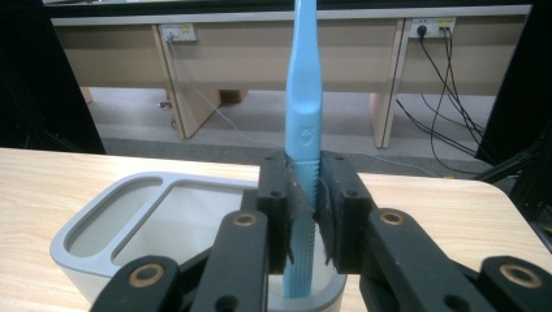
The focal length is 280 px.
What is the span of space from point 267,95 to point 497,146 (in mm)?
1557

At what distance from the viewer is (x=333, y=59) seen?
127.5 cm

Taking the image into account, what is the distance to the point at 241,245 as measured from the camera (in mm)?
62

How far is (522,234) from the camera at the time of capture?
10.80 inches

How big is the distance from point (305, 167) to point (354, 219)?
0.028 meters

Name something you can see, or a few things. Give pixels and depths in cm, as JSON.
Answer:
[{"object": "blue toothbrush", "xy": [303, 117], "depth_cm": 9.4}, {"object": "grey holder", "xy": [98, 234], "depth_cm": 16.1}]

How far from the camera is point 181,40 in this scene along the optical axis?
1.406 m

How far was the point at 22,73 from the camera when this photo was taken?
112.9 centimetres

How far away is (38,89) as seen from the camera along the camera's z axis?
1164mm

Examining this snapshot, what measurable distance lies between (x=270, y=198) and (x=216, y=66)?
1.475 meters

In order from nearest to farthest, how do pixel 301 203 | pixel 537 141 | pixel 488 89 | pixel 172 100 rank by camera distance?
pixel 301 203 → pixel 537 141 → pixel 488 89 → pixel 172 100

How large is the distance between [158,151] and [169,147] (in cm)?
6.9

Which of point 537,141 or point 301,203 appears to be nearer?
point 301,203

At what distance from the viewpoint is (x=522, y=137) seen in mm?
1019

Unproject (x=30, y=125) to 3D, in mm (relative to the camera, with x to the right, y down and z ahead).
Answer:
(-1042, -134, 1195)

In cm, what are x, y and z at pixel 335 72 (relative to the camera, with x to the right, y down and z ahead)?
(27.9, -39.3, 130.6)

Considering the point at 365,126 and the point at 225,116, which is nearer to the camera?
the point at 365,126

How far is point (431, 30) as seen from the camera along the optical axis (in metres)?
1.166
